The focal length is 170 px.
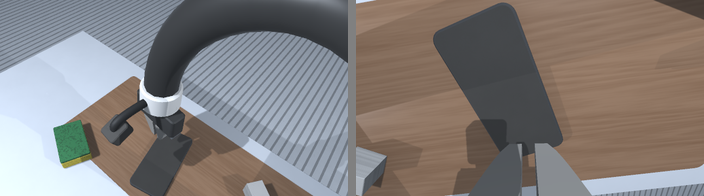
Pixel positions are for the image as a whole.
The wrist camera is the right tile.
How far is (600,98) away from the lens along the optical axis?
175mm

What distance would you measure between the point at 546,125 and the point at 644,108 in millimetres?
106

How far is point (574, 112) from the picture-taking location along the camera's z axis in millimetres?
182

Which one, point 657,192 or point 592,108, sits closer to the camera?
point 592,108

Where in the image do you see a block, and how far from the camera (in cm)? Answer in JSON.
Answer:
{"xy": [368, 169], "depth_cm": 18.5}

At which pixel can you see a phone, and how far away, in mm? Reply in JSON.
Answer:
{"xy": [500, 77], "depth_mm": 155}

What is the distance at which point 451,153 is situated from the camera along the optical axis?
0.673 feet

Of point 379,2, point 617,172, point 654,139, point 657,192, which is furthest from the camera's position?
point 657,192

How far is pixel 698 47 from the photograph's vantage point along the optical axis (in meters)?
0.153

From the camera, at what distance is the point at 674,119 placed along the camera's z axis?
188 mm

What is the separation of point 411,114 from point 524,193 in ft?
0.589

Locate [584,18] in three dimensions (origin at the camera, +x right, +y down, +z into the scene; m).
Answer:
(0.046, -0.066, 0.141)

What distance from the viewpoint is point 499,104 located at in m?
0.167

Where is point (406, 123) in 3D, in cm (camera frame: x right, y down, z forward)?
(-13.5, 2.8, 18.5)

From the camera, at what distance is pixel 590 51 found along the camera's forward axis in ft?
0.504

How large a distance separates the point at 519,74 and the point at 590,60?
66mm

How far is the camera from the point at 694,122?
0.190 metres

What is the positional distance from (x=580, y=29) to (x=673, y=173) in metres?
0.235

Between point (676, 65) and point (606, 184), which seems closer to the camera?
point (676, 65)
